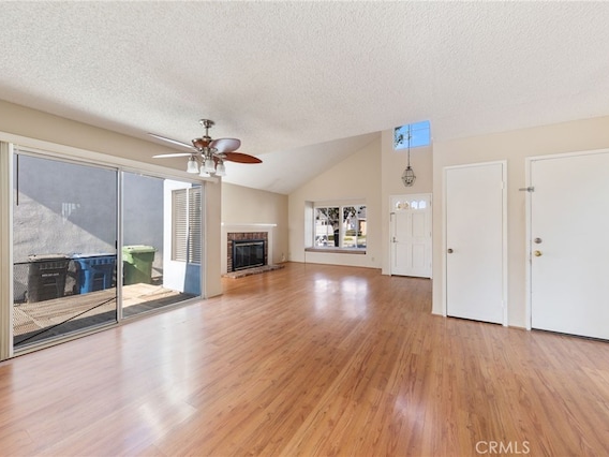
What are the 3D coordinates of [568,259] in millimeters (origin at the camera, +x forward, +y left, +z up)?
(2766, -2982, -346)

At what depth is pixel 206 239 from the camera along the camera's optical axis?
14.7 ft

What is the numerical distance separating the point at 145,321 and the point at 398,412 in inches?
129

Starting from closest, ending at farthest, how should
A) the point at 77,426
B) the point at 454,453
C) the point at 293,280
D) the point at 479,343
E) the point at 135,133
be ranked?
the point at 454,453 → the point at 77,426 → the point at 479,343 → the point at 135,133 → the point at 293,280

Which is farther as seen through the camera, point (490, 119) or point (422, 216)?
point (422, 216)

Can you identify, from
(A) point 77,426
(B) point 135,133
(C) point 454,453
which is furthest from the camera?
(B) point 135,133

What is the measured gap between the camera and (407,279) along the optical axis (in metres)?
6.05

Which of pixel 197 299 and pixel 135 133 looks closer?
pixel 135 133

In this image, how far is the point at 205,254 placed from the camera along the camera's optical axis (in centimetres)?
447

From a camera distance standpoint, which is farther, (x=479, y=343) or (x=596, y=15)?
(x=479, y=343)

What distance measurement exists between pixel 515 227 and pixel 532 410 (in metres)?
2.14

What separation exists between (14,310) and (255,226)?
5.28 meters

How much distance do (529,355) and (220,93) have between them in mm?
3804

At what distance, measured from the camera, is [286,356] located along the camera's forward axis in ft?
8.12

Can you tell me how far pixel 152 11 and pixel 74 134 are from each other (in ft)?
7.60

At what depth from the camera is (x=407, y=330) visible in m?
3.03

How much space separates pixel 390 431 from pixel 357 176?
6909 millimetres

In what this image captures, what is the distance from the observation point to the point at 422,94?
2.30 metres

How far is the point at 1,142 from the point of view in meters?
2.51

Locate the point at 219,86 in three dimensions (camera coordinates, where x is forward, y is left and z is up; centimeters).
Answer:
(219, 71, 120)

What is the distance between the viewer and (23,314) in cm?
294

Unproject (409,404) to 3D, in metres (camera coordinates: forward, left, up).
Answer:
(1.75, -0.73, -1.23)

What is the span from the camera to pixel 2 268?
2511 millimetres
